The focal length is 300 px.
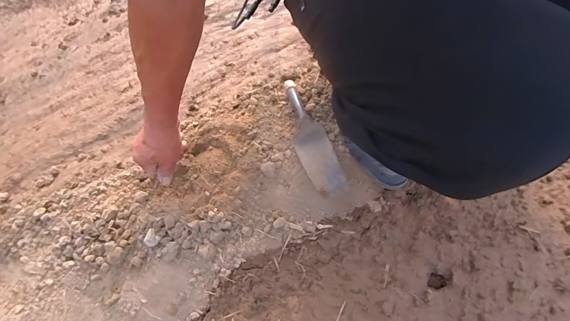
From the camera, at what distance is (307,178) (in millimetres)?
584

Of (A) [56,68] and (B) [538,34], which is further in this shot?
(A) [56,68]

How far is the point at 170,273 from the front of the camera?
21.87 inches

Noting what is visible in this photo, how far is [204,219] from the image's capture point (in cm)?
56.1

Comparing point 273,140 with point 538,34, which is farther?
point 273,140

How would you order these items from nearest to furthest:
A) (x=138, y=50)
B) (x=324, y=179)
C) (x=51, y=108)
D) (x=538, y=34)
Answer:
1. (x=538, y=34)
2. (x=138, y=50)
3. (x=324, y=179)
4. (x=51, y=108)

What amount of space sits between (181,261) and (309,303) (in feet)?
0.802

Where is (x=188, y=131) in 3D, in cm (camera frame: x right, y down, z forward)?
(-20.8, -6.3, 65.7)

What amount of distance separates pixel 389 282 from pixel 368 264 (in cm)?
4.8

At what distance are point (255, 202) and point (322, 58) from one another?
33.5 cm

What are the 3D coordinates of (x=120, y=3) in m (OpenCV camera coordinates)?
(-0.495, -0.471, 0.913)

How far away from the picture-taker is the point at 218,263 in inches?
22.16

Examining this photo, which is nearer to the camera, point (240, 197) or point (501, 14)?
point (501, 14)

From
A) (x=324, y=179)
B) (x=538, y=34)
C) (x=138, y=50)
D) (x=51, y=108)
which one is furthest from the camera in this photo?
(x=51, y=108)

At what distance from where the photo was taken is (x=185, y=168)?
2.082 ft

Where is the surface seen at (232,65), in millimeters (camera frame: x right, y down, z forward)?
(-133, -238, 760)

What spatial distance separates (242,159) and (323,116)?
18.7 cm

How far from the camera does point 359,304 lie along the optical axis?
54.9 cm

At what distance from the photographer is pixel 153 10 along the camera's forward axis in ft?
1.149

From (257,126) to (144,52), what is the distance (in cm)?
26.6

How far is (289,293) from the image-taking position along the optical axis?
56.3 cm

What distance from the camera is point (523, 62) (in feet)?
0.653

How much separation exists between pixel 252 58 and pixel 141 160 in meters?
0.390
